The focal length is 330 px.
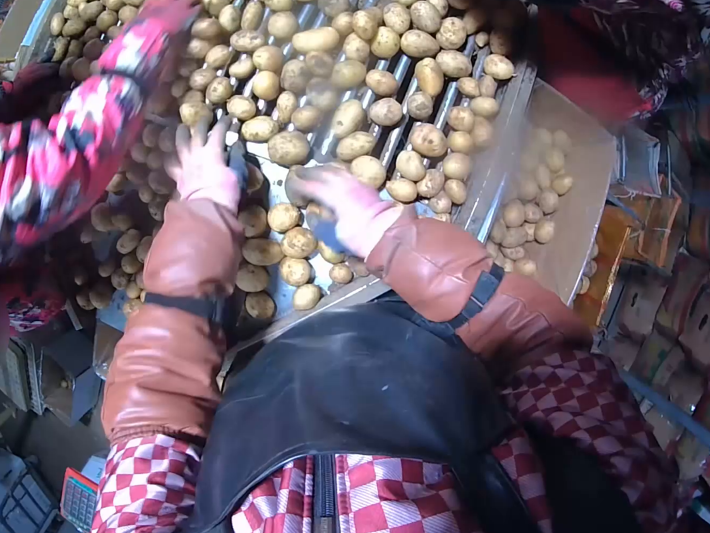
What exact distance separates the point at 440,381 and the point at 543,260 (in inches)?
23.95

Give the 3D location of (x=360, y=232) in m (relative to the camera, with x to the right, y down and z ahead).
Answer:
(0.006, -0.039, 0.371)

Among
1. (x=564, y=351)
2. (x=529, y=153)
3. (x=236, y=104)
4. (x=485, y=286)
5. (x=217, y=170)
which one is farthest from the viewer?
(x=529, y=153)

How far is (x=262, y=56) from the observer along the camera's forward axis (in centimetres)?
40.6

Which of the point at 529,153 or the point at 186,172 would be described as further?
the point at 529,153

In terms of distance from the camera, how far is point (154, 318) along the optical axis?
0.29m

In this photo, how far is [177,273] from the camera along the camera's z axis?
0.997 ft

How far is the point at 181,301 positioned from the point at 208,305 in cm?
3.1

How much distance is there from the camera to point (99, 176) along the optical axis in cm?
26.3

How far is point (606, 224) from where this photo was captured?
1.04 meters

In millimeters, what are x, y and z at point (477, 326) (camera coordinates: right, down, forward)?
(129, 63, 327)

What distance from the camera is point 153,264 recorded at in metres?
0.32

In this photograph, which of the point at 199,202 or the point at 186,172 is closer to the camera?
the point at 199,202

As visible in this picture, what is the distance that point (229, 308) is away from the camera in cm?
38.0

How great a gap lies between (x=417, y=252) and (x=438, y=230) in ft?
0.13

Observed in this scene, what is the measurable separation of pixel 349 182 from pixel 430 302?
16.4 centimetres

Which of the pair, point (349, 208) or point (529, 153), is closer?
point (349, 208)

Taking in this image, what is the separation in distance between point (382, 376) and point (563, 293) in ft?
1.77

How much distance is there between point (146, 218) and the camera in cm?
47.1

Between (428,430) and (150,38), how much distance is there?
51.0cm

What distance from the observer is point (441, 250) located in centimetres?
34.0

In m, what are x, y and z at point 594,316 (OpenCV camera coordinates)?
(0.680, 0.142, 0.747)

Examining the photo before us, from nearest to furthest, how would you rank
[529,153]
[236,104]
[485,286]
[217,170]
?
[485,286], [217,170], [236,104], [529,153]
